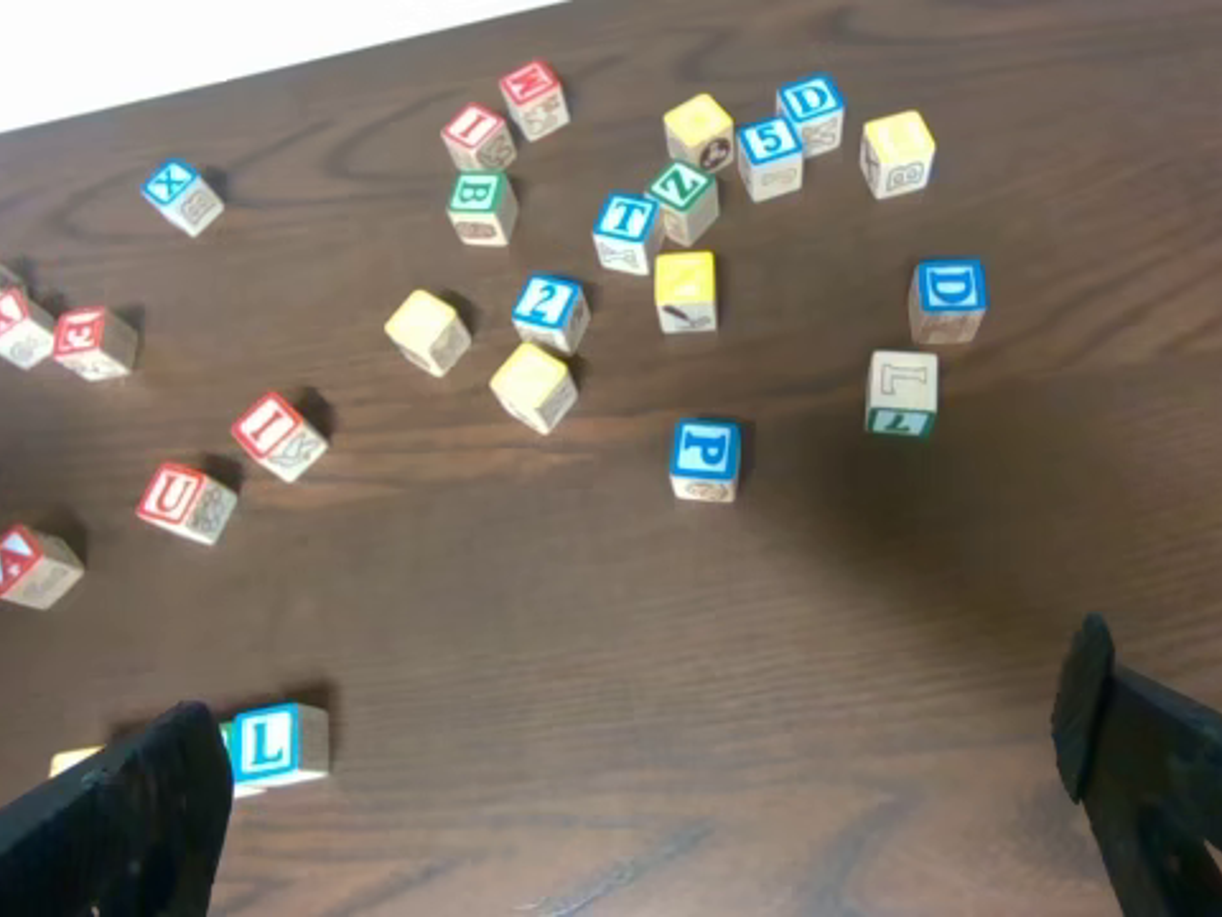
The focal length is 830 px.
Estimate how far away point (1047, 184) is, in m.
0.454
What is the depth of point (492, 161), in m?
0.504
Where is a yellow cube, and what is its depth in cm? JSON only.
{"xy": [897, 141], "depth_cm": 44.3}
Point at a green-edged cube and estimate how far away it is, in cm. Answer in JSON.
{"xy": [484, 207], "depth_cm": 46.8}
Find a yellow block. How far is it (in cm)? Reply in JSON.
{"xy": [698, 118], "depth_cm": 47.0}
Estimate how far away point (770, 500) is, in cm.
40.5
